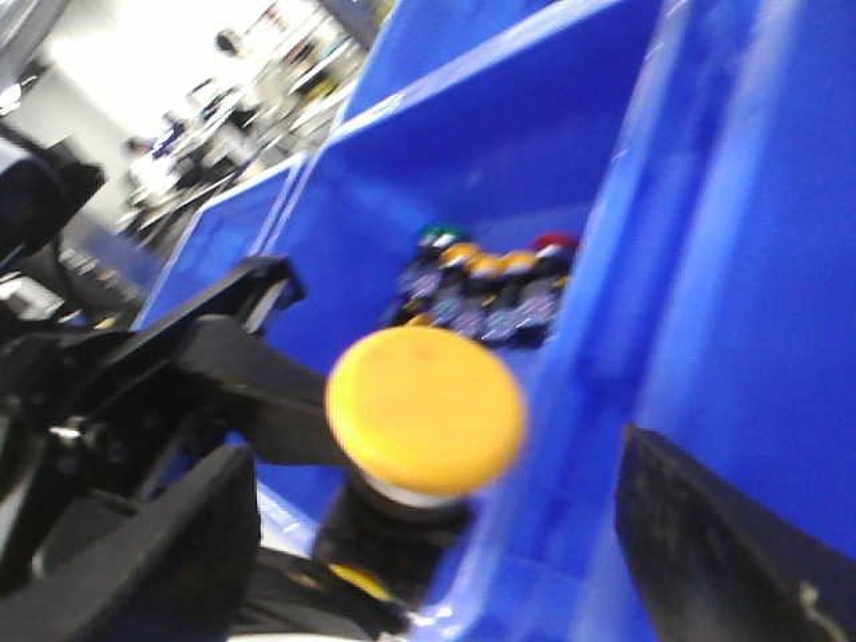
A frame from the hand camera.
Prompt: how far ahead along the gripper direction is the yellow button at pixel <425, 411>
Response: 0.9 centimetres

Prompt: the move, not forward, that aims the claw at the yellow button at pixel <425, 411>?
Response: 0.3 centimetres to the left; 1.0 centimetres up

